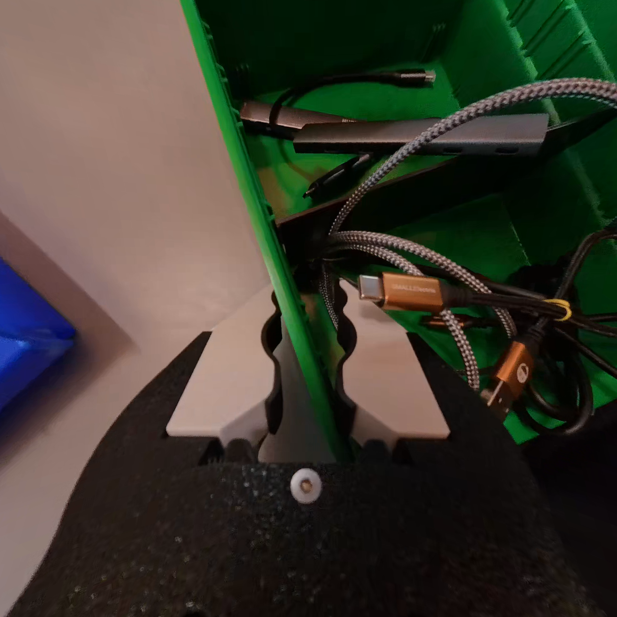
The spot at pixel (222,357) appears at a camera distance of 0.084 m.
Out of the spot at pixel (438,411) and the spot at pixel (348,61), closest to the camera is the spot at pixel (438,411).
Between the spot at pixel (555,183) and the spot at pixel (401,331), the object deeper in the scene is the spot at pixel (555,183).
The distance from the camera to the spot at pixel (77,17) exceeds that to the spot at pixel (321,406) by 0.108 m.
